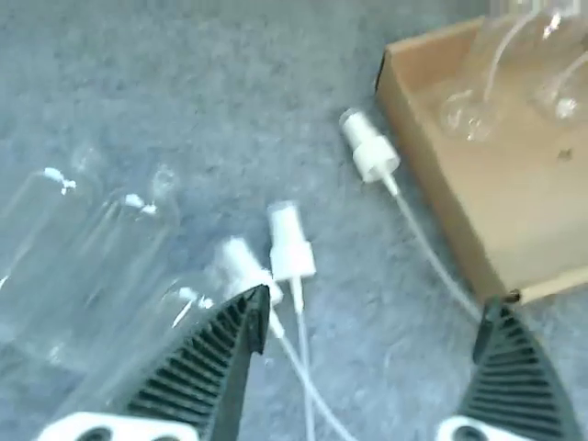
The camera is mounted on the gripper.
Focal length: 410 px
Depth to the point at 45,202, please. A rough figure will do.
Answer: 10 in
Could you tell me how far apart the loose spray tops seen at 289,243 and the point at 45,202 really are? A rough figure will do.
Answer: 6 in
what is distance of the loose spray tops seen at 289,243 to the camera
A rough figure will do.
Answer: 8 in
distance from camera to the point at 422,320? A rough figure will do.
Answer: 9 in
From the camera, how far is the point at 101,238? A rough figure will do.
Answer: 9 in
Tell me the distance between the point at 181,75 and the point at 422,320. A rough figure will do.
Answer: 8 in
How far is the point at 293,315 from the point at 138,173? A rough figure will do.
Answer: 5 in
How far from the camera would you say the point at 278,288 is? A rough figure will do.
Answer: 8 in
